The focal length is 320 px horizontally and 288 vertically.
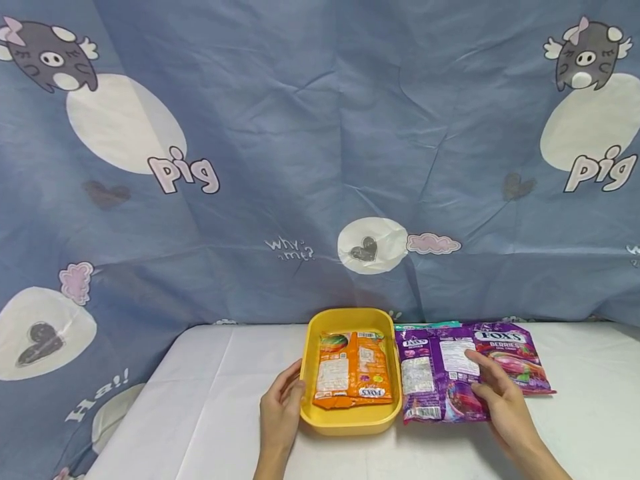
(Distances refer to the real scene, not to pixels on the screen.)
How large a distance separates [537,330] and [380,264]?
368 millimetres

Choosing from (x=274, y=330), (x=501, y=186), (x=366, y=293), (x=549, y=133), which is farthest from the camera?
(x=274, y=330)

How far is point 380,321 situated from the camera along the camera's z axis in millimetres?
626

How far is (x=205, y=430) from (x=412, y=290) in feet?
1.410

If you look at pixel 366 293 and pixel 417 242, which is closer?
pixel 417 242

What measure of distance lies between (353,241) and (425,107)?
0.802 feet

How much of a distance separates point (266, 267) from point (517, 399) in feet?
1.468

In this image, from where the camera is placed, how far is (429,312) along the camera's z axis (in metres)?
0.634

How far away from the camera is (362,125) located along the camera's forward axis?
16.29 inches

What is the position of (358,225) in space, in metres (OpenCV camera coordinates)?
(0.062, -0.025, 0.502)

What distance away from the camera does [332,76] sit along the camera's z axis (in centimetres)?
38.1

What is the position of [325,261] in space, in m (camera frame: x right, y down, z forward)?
(0.010, 0.042, 0.551)

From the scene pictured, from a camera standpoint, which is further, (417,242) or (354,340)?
(354,340)

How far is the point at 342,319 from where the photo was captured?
0.630 meters

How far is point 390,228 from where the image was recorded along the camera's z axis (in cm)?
50.8

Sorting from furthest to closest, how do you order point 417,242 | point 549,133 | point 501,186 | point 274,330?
point 274,330, point 417,242, point 501,186, point 549,133

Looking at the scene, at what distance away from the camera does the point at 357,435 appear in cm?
48.5

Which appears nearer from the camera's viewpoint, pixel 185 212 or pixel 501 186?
pixel 501 186

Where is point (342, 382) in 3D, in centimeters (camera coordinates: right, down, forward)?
(3.8, 27.1, 54.7)

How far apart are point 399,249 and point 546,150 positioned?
269 mm

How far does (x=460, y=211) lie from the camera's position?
1.538ft

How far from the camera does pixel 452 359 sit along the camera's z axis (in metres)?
0.474

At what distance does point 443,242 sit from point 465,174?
13.6cm
